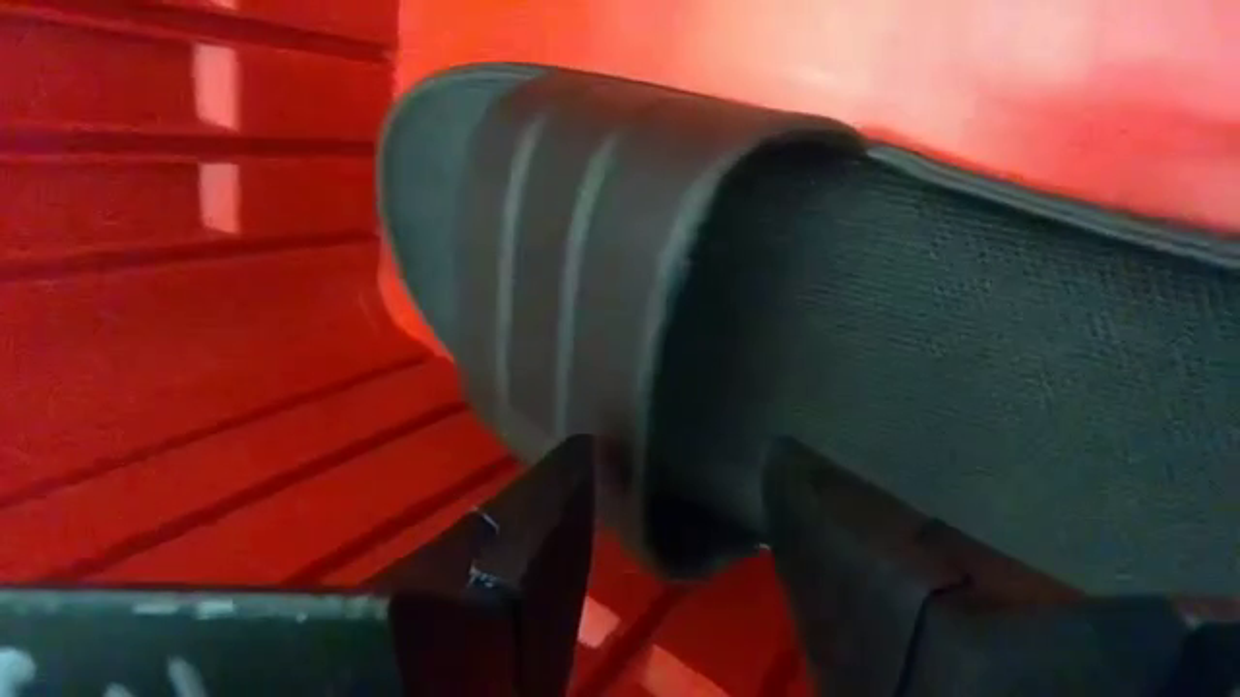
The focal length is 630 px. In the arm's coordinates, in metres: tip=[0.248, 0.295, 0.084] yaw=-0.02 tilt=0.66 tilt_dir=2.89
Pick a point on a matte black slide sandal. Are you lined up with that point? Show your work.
Matte black slide sandal: pixel (814, 332)
Spot straight below the gripper: (754, 422)
Gap right in the image ≈ 0.010 m
Gap up in the image ≈ 0.019 m
Image right, in the arm's axes = (cos(yaw), sin(yaw)) = (cos(-0.02), sin(-0.02)) = (1.000, -0.020)
Image up, in the arm's axes = (-sin(yaw), cos(yaw)) = (0.020, 1.000)
Move = gap right × image right + gap up × image up = 0.010 × (1.000, -0.020) + 0.019 × (0.020, 1.000) = (0.010, 0.019) m
Goal = tip + move = (0.248, 0.295) + (0.010, 0.019) = (0.258, 0.314) m
Length of the move = √(0.010² + 0.019²) = 0.021 m
Lined up (within 0.02 m)? 0.021 ≥ 0.02, so no
